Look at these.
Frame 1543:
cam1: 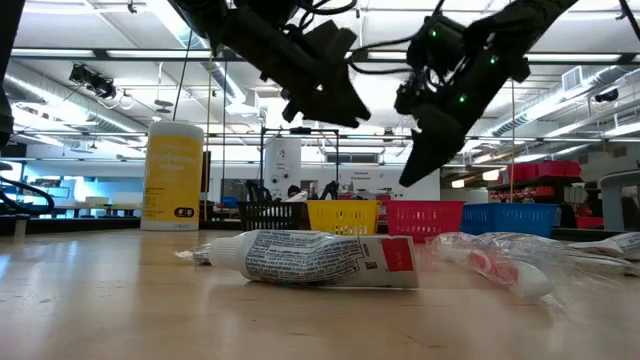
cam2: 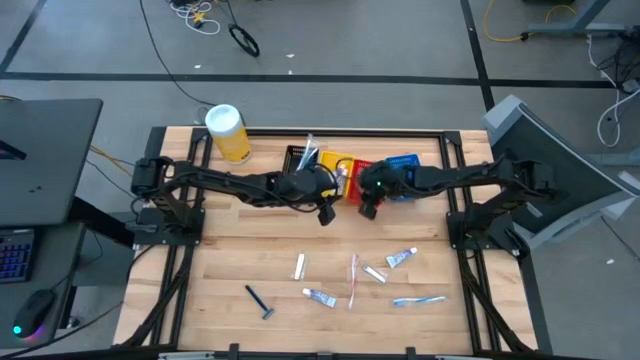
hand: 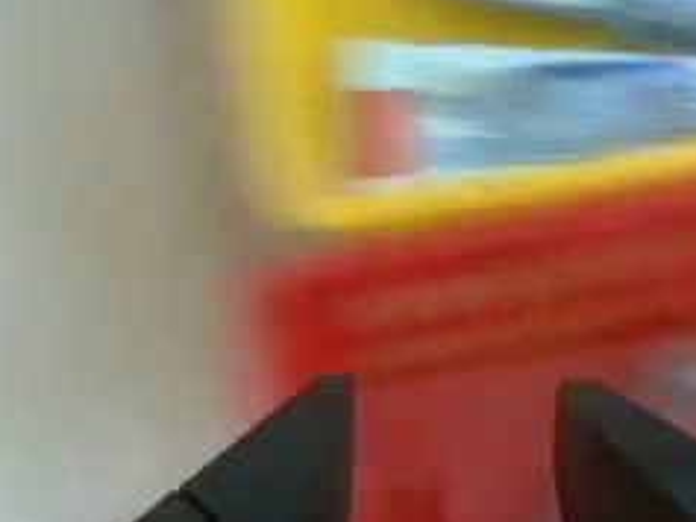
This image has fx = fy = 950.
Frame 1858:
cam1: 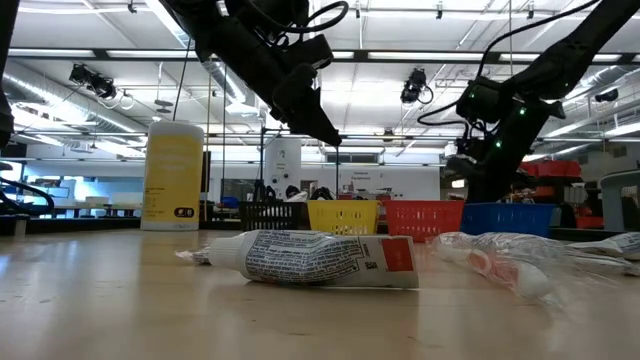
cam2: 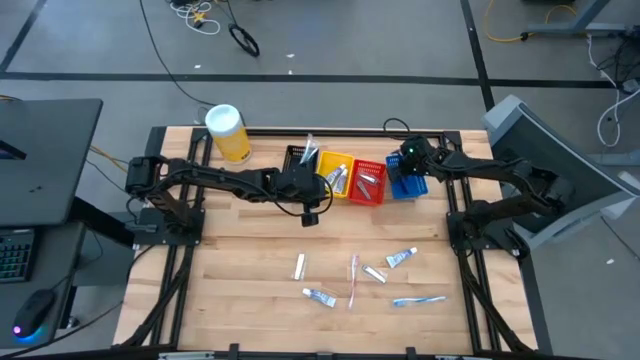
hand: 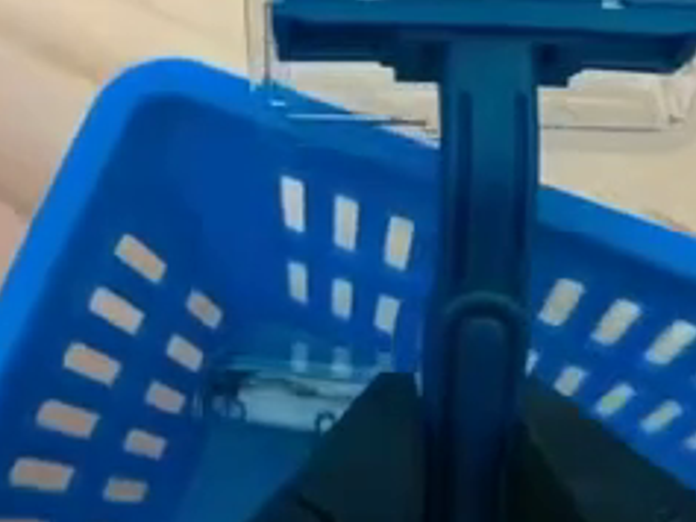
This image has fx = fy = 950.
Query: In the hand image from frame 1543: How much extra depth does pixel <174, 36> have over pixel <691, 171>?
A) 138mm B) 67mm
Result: B) 67mm
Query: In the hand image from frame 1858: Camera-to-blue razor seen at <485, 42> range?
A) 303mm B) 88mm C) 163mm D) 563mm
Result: B) 88mm
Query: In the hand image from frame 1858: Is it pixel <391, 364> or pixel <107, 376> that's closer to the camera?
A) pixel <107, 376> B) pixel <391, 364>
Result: A) pixel <107, 376>
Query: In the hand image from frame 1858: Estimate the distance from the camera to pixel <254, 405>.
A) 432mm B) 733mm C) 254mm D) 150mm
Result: D) 150mm
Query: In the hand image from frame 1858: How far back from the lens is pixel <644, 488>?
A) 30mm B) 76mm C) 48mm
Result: B) 76mm
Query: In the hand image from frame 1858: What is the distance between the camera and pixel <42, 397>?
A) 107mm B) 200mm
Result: A) 107mm
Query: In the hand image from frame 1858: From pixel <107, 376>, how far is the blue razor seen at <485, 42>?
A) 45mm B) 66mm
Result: B) 66mm
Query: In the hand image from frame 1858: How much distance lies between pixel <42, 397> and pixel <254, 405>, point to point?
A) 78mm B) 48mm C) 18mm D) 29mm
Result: B) 48mm
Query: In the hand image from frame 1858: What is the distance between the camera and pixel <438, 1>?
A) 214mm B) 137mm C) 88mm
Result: C) 88mm
